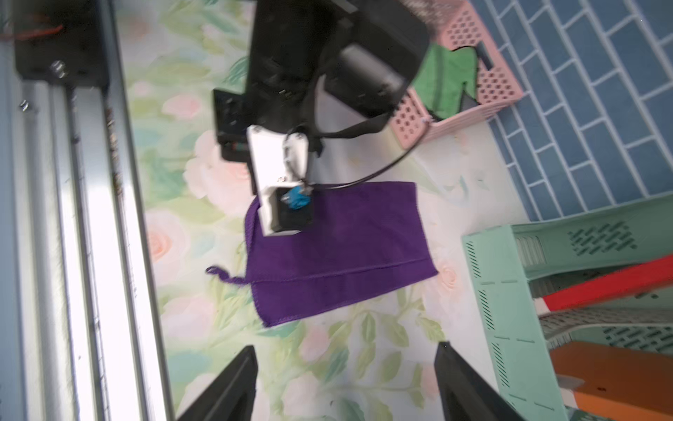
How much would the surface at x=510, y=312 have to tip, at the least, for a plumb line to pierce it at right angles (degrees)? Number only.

89

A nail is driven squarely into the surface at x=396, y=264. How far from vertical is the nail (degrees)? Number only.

2

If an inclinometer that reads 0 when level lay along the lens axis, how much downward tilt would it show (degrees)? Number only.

61

